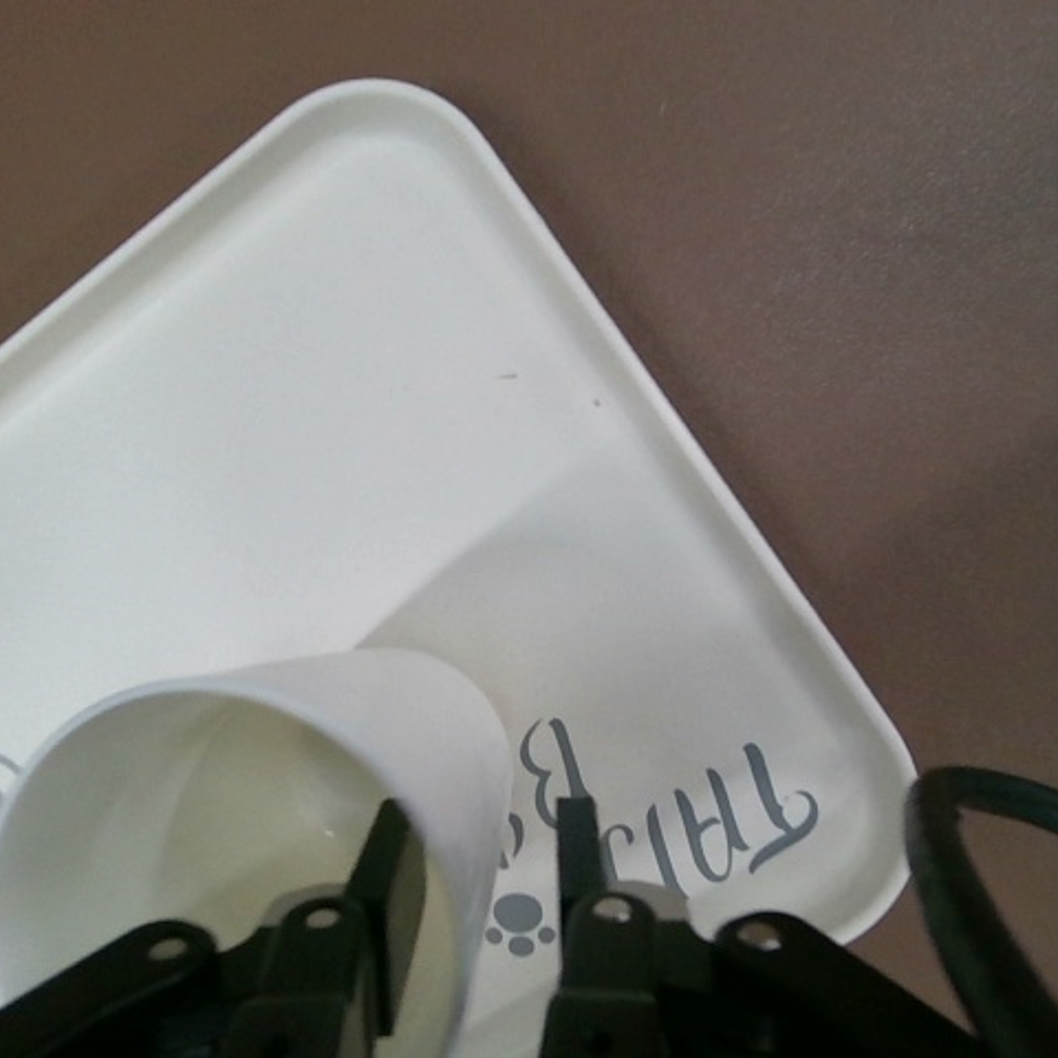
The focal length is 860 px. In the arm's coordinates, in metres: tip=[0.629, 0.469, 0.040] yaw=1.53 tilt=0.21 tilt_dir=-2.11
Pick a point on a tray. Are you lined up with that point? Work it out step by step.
Tray: at (314, 351)
Where the gripper would land: (484, 843)
Error right in the picture: about -0.048 m
Error up in the picture: about 0.102 m
Picture right, in the arm's axes = (cos(yaw), sin(yaw)) = (cos(1.53), sin(1.53)) = (0.041, 0.999)
Picture up, in the arm's axes = (-sin(yaw), cos(yaw)) = (-0.999, 0.041)
Move = error right * picture right + error up * picture up = -0.048 * (0.041, 0.999) + 0.102 * (-0.999, 0.041) = (-0.104, -0.044) m
Target = tip + move = (0.629, 0.469) + (-0.104, -0.044) = (0.525, 0.425) m
Distance to move = sqrt((-0.104)^2 + (-0.044)^2) = 0.113 m
Lined up (within 0.02 m)? 0.113 >= 0.02, so no
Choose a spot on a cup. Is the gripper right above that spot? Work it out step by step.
Cup: at (247, 816)
Where the gripper would land: (484, 843)
Error right in the picture: about -0.057 m
Error up in the picture: about -0.002 m
Picture right, in the arm's axes = (cos(yaw), sin(yaw)) = (cos(1.53), sin(1.53)) = (0.041, 0.999)
Picture up, in the arm's axes = (-sin(yaw), cos(yaw)) = (-0.999, 0.041)
Move = error right * picture right + error up * picture up = -0.057 * (0.041, 0.999) + (-0.002) * (-0.999, 0.041) = (0.000, -0.057) m
Target = tip + move = (0.629, 0.469) + (0.000, -0.057) = (0.629, 0.412) m
Distance to move = sqrt(0.000^2 + (-0.057)^2) = 0.057 m
Lined up (within 0.02 m)? 0.057 >= 0.02, so no
